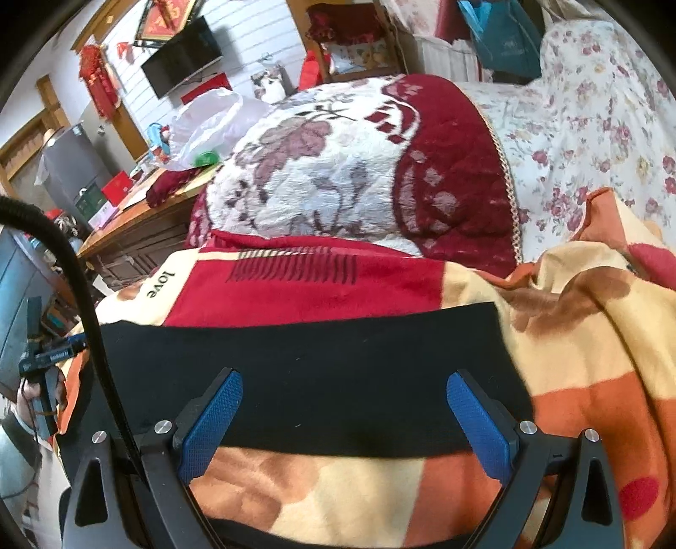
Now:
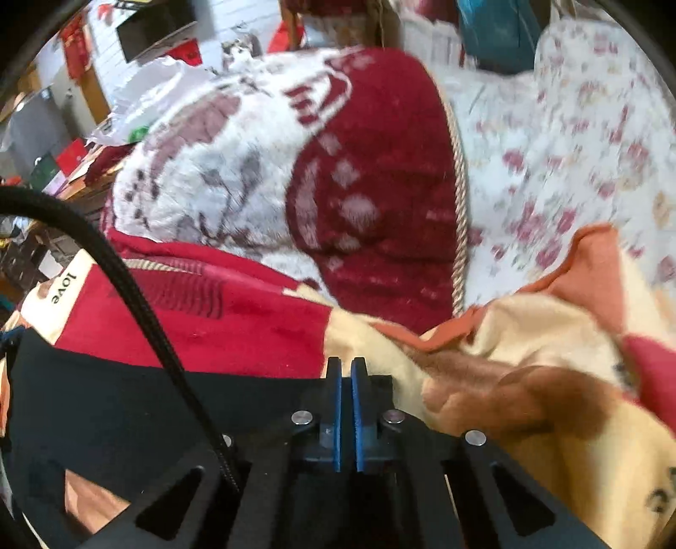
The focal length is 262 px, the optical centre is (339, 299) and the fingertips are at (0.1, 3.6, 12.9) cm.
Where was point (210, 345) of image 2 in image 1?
[350, 301]
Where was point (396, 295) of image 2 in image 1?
[477, 261]
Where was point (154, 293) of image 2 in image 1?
[284, 272]
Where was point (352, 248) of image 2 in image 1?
[443, 230]
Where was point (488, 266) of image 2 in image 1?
[536, 236]
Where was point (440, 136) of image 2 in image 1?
[490, 146]
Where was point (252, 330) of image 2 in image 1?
[385, 286]
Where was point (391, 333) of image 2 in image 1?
[486, 277]
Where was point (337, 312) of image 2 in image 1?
[451, 264]
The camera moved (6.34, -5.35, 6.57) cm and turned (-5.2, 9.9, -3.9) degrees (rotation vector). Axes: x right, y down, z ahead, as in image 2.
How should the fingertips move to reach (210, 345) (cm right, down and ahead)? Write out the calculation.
In image 1: (350, 301)
Lens distortion: too large to triangulate
Depth by eye ≈ 16.9 cm
Right of the camera ≈ -9.2 cm
Down from the camera ≈ 3.3 cm
From the fingertips = (right, down, depth) - fingertips = (-9.2, 3.3, 16.9) - (0.1, 3.6, 12.9) = (-9.3, -0.3, 4.0) cm
Between the fingers? no
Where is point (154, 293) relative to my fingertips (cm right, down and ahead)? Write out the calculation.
In image 1: (284, 272)
Lens distortion: too large to triangulate
Depth by eye ≈ 19.0 cm
Right of the camera ≈ -16.5 cm
Down from the camera ≈ -0.5 cm
From the fingertips = (right, down, depth) - fingertips = (-16.5, -0.5, 19.0) - (0.1, 3.6, 12.9) = (-16.6, -4.1, 6.1) cm
Between the fingers? no
